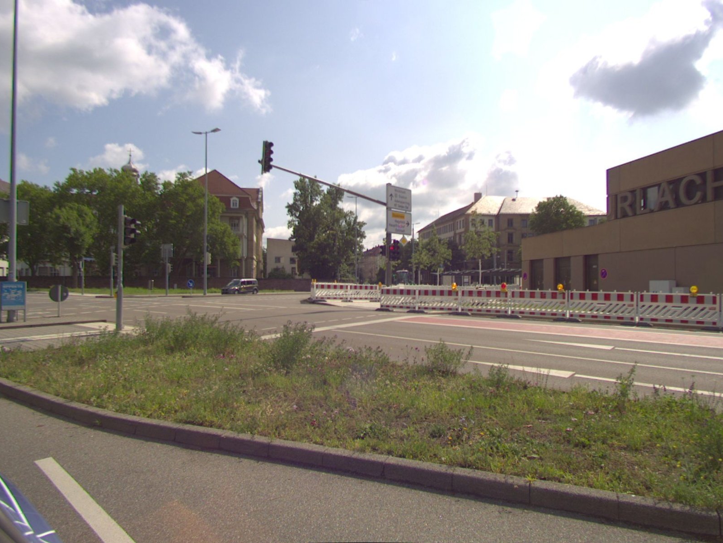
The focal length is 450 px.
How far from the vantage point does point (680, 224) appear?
20790 millimetres

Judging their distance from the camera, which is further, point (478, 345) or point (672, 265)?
point (672, 265)

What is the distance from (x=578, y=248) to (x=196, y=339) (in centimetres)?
2551

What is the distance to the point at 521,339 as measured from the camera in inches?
421

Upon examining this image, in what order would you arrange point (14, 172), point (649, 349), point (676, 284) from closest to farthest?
1. point (649, 349)
2. point (14, 172)
3. point (676, 284)

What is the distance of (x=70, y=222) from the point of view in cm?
5314

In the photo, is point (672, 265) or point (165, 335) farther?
point (672, 265)

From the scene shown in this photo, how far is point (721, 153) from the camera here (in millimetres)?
18776

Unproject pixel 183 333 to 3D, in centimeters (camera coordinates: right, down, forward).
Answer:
(-347, 118, 883)

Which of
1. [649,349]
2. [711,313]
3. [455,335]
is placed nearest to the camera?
[649,349]

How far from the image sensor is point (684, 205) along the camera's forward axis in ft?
67.9

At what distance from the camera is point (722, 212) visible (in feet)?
61.8

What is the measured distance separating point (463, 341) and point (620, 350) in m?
3.17

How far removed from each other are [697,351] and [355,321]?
9.20m

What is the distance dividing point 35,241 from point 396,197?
224ft

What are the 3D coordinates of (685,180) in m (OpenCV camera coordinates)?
(14.91, -4.06, 20.59)

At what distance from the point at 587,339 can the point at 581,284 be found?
1877cm

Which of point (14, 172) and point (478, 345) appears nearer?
point (478, 345)

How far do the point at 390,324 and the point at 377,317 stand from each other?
2.37m

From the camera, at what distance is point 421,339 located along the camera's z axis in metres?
10.9

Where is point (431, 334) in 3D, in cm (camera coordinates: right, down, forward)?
(185, 160, 1184)

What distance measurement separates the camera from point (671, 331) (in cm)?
1210

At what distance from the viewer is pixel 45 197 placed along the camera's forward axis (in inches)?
2775
